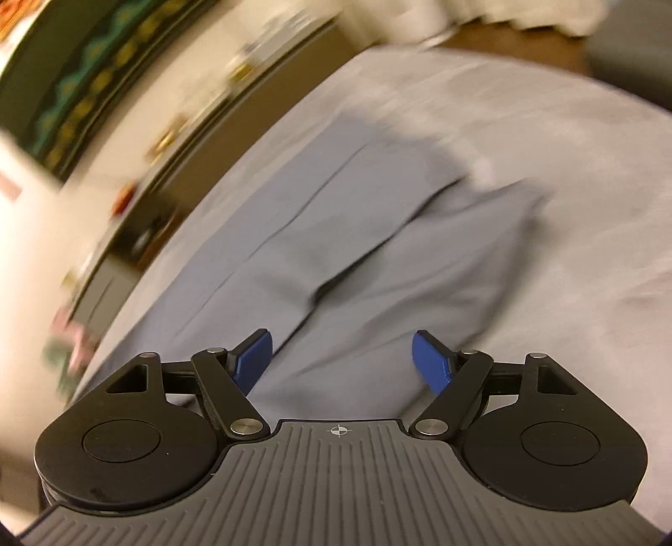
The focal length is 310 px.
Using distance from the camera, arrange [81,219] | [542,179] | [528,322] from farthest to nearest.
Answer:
[81,219], [542,179], [528,322]

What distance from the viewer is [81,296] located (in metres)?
1.340

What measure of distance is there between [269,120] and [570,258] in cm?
140.1

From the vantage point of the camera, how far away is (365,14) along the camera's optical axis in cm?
123.2

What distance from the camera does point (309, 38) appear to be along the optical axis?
1.134m

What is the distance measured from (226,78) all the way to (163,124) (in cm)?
41.9

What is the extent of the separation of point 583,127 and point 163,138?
1769 mm

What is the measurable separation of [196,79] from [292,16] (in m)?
0.594

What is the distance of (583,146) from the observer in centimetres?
18.4

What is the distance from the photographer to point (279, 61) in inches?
45.75

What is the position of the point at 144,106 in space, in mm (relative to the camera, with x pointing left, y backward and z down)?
(1037, -1233, -867)

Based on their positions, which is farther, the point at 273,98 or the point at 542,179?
the point at 273,98

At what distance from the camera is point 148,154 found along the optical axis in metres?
1.404

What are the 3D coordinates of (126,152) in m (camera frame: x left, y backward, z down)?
(1.183, -1.328, -0.656)

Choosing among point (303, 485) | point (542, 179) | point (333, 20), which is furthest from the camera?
point (333, 20)

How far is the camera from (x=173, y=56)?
1.143 m

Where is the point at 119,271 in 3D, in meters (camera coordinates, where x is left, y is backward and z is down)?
(1.205, -1.386, -0.004)

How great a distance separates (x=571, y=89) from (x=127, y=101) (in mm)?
1796

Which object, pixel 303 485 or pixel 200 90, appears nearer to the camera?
pixel 303 485

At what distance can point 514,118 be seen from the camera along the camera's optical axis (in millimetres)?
240

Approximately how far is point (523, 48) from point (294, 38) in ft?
3.521

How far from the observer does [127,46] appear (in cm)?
93.4
